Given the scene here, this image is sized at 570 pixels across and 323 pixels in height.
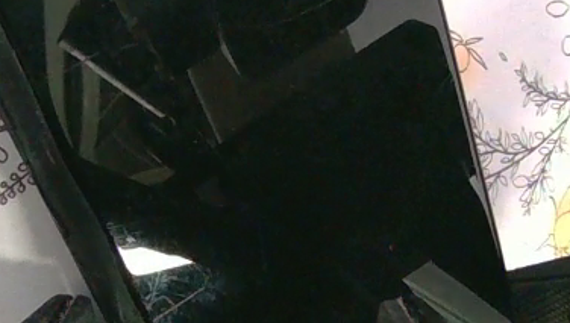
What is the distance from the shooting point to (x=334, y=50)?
0.10 metres

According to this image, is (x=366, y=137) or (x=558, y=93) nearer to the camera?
(x=366, y=137)

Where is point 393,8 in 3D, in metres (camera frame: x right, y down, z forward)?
(0.018, -0.025, 0.108)

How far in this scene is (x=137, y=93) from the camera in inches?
3.34

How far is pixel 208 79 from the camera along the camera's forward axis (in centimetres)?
9.0

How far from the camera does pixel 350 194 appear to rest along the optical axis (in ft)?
0.35

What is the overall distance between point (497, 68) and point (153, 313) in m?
0.11

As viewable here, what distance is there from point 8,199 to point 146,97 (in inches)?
0.98

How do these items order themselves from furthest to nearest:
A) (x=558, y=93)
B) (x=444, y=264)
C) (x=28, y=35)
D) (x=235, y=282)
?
1. (x=558, y=93)
2. (x=444, y=264)
3. (x=235, y=282)
4. (x=28, y=35)

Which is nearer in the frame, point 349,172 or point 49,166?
point 49,166

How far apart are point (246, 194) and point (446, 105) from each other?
0.141ft

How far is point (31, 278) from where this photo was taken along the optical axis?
9.4cm

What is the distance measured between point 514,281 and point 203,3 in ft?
0.30

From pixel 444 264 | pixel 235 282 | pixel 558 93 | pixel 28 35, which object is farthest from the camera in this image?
pixel 558 93

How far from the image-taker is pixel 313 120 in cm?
10.1

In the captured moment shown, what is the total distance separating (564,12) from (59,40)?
0.14 metres

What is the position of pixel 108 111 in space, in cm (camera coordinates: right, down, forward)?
(-2.3, -0.6, 8.3)

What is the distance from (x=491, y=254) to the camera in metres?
0.13

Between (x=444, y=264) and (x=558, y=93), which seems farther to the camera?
(x=558, y=93)

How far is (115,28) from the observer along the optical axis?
82mm

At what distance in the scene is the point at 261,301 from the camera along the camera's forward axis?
0.331ft

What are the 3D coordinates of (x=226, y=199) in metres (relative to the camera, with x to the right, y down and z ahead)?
(-0.009, 0.005, 0.095)
